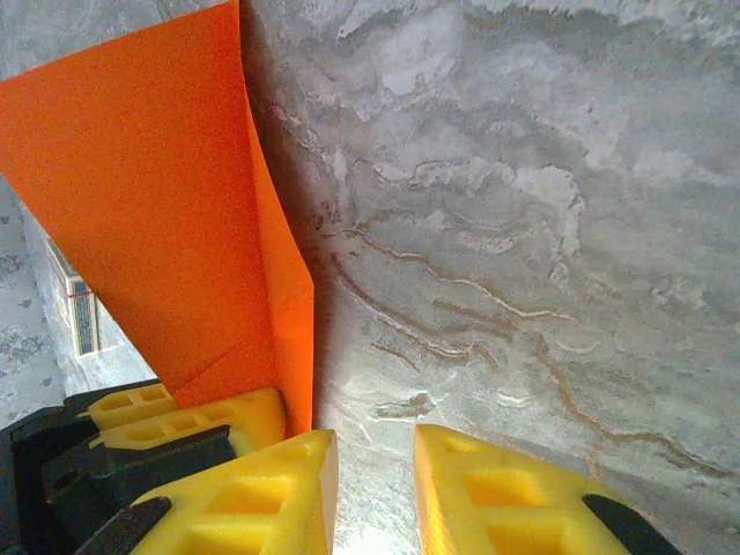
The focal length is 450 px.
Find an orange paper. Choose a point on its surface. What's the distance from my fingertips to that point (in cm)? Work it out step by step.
Where the fingertips would meet: pixel (376, 448), depth ≈ 9.3 cm
Orange paper: pixel (132, 155), depth ≈ 13.1 cm
Ahead = object depth − fingertip depth = 13.1 − 9.3 = 3.8 cm
Right of the fingertips ≈ -7.1 cm
Down from the fingertips ≈ -7.1 cm
Distance = √(ahead² + right² + down²) = √(3.8² + (-7.1)² + (-7.1)²) = 10.7 cm
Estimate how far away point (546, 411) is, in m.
0.097
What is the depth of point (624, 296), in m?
0.081
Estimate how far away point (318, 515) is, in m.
0.070
